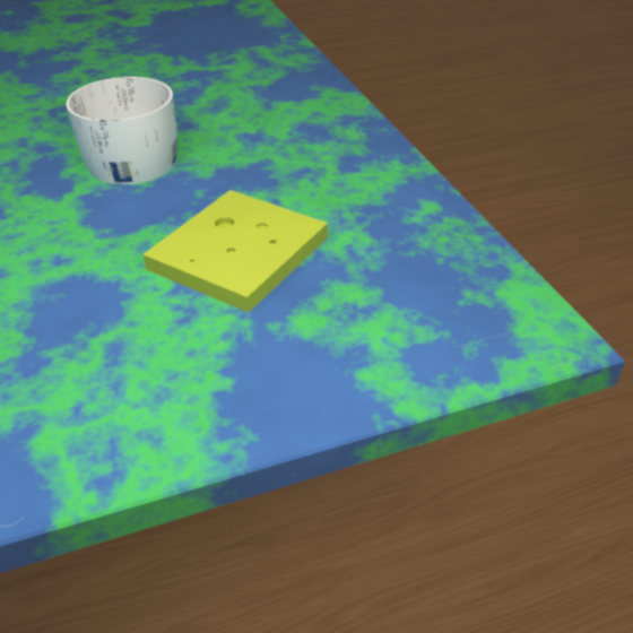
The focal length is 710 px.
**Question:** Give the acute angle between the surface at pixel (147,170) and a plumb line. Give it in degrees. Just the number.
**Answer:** 9

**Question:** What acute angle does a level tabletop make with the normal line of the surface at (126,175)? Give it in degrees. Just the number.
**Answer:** 10

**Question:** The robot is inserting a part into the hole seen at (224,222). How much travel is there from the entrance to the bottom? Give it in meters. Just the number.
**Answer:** 0.006

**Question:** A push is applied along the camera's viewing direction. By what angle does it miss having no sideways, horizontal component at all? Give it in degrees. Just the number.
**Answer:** 49

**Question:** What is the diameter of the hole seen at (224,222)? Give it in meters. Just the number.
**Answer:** 0.018

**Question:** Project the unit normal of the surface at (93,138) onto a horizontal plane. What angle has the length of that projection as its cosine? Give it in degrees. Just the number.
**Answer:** 1

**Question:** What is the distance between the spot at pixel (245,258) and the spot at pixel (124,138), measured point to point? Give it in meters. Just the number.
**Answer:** 0.196

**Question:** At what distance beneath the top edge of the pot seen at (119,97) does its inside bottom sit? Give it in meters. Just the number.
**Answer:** 0.069

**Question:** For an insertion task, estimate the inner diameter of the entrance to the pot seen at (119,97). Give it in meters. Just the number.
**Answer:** 0.100

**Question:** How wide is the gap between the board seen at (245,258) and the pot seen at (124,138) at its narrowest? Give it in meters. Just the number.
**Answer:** 0.093

